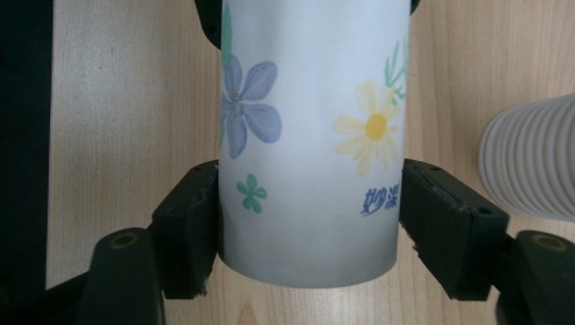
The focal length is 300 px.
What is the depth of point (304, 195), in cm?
7.0
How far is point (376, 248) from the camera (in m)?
0.077
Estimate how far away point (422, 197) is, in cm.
8.2
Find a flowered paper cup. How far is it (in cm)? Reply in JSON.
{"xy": [313, 53], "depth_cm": 6.5}
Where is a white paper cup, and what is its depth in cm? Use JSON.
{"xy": [528, 141], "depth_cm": 15.9}
